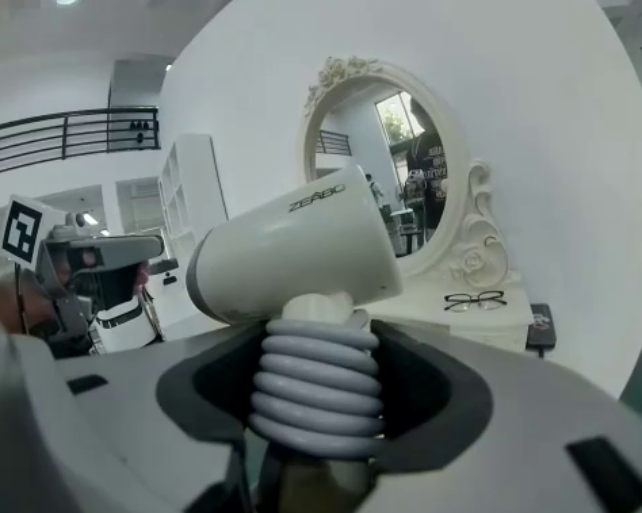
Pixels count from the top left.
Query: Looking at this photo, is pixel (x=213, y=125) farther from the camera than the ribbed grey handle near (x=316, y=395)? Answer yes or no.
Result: Yes
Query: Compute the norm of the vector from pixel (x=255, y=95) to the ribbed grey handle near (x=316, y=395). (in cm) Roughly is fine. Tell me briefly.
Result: Roughly 108 centimetres.
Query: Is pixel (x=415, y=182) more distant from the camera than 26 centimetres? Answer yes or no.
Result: Yes
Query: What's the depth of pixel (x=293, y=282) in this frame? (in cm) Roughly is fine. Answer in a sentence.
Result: Its depth is about 10 centimetres.
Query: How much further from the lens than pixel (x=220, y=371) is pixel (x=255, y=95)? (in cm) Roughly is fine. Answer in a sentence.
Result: Pixel (x=255, y=95) is farther by 67 centimetres.
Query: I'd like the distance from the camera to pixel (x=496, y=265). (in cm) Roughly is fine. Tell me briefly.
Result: Estimated at 40 centimetres.
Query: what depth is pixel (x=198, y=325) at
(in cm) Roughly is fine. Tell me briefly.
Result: Roughly 115 centimetres.
